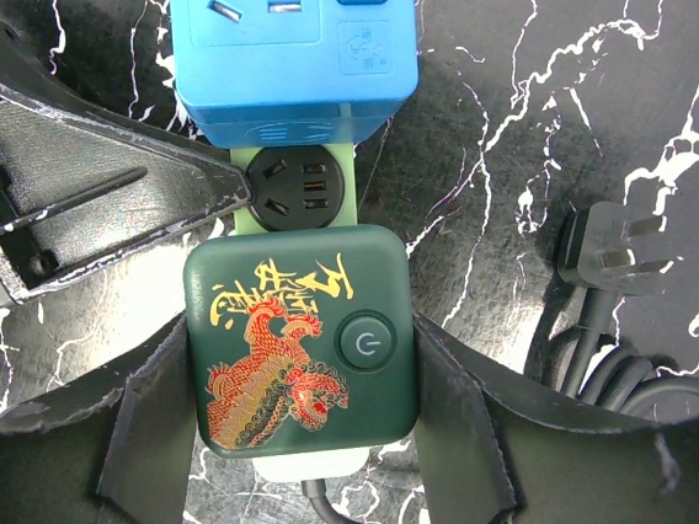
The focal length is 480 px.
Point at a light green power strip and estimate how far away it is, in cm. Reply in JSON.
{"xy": [347, 210], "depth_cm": 17.2}
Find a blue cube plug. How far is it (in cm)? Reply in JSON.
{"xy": [295, 49], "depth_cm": 11.0}
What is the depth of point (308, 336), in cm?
11.9
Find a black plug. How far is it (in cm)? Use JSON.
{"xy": [613, 241], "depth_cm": 20.2}
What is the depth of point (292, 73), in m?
0.111
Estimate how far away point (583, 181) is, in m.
0.210
